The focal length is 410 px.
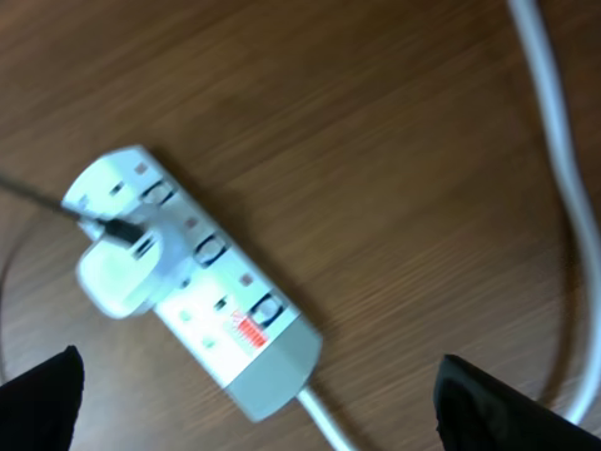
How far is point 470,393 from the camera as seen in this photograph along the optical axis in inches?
3.28

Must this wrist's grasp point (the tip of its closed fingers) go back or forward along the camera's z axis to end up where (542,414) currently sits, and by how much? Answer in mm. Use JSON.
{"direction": "back", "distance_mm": 24}

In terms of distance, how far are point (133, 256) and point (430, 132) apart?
215mm

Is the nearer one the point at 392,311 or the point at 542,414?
the point at 542,414

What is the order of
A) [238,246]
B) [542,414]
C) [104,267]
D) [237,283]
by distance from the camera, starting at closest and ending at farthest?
[542,414], [104,267], [237,283], [238,246]

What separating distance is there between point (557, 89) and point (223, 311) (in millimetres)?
266

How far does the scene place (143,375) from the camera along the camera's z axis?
27.6cm

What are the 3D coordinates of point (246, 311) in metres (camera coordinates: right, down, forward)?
(-0.035, 0.054, 0.256)

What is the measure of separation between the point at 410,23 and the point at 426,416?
0.273 metres

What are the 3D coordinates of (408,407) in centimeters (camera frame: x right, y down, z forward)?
(6.9, 11.7, 26.8)

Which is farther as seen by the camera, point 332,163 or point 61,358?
point 332,163

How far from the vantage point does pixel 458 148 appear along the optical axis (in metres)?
0.291

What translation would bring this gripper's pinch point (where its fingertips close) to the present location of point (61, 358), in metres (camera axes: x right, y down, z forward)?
(-0.041, -0.006, -0.013)

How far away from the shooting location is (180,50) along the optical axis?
310mm

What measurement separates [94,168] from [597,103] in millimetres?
345

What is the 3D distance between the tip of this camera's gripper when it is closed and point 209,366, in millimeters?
176

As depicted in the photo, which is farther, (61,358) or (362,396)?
(362,396)

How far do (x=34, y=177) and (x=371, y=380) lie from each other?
0.963 ft

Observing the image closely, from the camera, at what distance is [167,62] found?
0.310m

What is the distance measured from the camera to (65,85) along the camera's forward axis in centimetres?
31.1

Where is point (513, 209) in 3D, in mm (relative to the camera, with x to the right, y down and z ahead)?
(140, -10, 283)

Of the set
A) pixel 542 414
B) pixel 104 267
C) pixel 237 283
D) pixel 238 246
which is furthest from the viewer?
pixel 238 246

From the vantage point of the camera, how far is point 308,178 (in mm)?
292

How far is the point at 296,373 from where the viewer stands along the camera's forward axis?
0.828ft

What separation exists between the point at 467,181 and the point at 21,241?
1.087 feet

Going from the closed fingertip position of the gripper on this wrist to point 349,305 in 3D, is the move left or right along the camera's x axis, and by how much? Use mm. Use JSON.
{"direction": "right", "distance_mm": 42}

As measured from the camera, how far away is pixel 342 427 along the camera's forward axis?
0.268 metres
